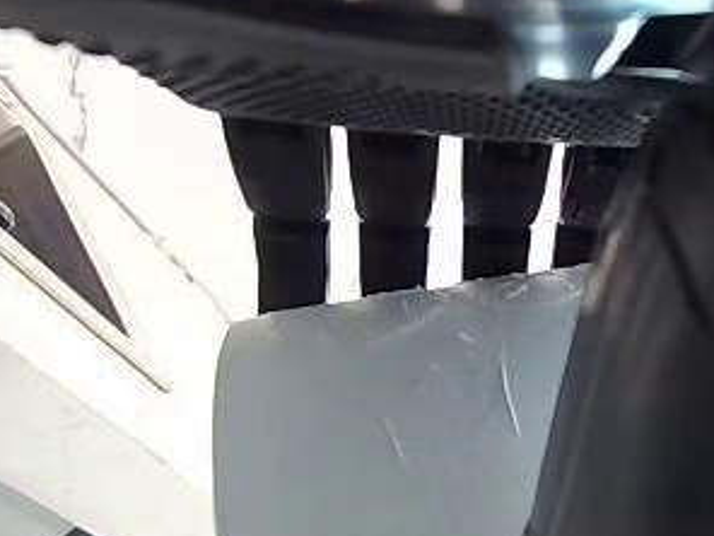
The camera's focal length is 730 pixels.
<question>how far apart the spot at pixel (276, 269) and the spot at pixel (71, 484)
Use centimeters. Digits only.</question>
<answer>17.5</answer>
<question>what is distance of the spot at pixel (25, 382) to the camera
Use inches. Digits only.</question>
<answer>10.2</answer>
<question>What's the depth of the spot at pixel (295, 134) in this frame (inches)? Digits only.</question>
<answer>4.9</answer>
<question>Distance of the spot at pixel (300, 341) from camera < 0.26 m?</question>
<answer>yes</answer>
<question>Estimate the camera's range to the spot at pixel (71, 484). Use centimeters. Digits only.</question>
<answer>27.9</answer>
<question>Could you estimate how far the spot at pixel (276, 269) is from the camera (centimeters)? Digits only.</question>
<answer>14.3</answer>
